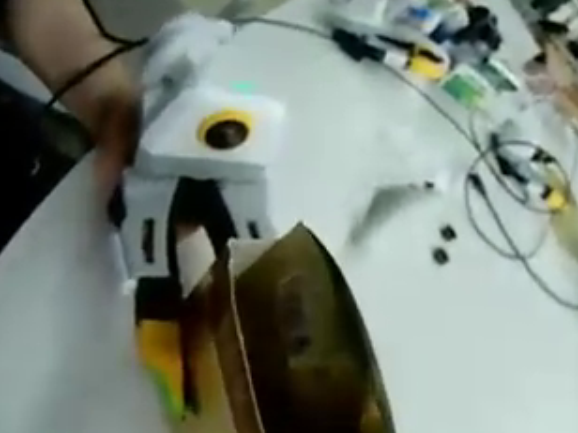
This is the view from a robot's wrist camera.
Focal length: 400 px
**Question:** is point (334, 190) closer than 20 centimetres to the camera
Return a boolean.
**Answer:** False

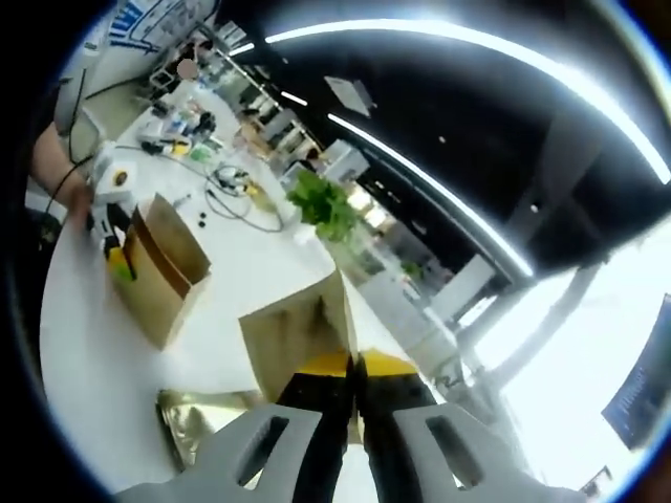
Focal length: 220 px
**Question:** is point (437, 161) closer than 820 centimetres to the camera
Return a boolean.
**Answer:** True

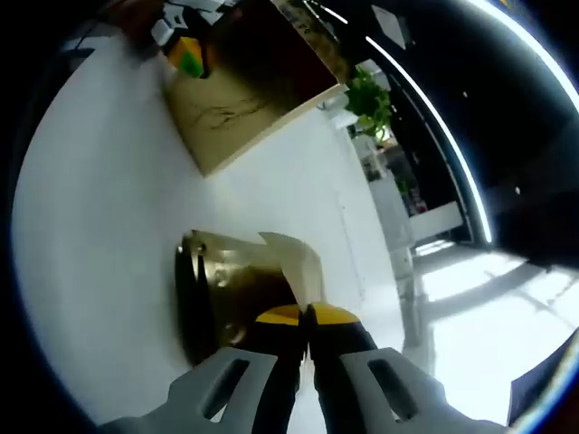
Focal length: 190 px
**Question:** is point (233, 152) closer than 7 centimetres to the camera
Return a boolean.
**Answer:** False

